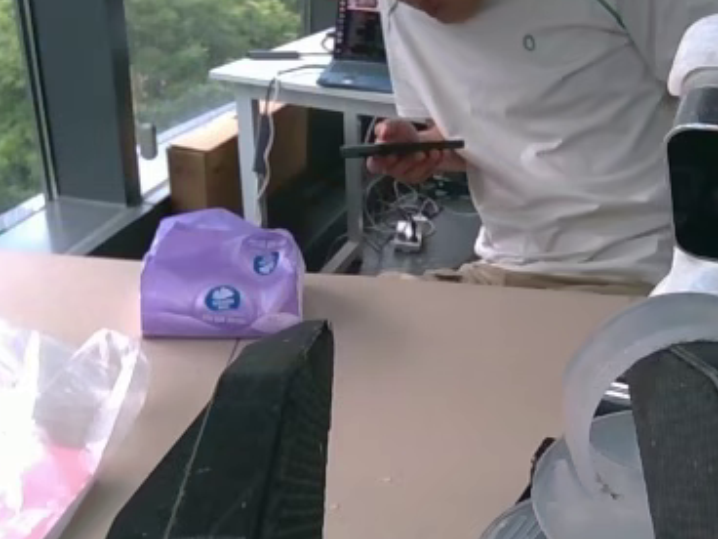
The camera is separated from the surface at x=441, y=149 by 98 cm.
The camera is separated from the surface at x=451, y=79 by 95 cm.
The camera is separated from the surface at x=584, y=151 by 92 cm.
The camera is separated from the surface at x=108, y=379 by 46 cm.
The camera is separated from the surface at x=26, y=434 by 42 cm.
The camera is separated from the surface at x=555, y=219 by 95 cm.
